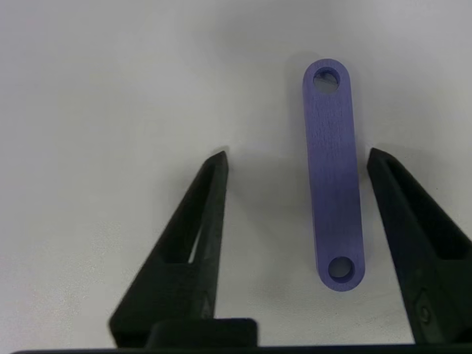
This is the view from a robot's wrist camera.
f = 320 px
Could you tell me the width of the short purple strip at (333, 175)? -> Somewhere near 1.7cm.
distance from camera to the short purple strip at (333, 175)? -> That's 11.4cm.
